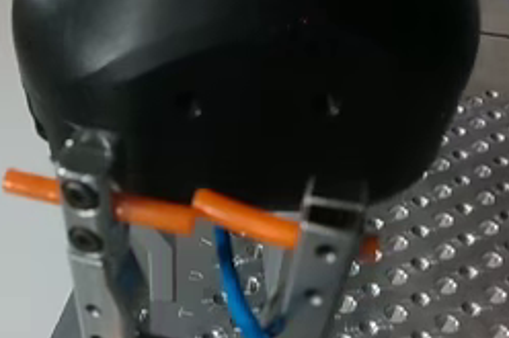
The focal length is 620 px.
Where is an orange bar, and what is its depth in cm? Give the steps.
Position in the image: (253, 222)
Edge pixels: (193, 200), (297, 239)
Span in pixels = sqrt((297 - 193)^2 + (239 - 200)^2) = 111 px
Physical span: about 1.2 cm
Depth = focal length * physical span / span in pixels = 620 * 1.2 / 111 = 6.7 cm
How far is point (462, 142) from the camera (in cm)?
32.7
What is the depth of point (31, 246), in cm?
28.4
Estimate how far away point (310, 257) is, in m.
0.065
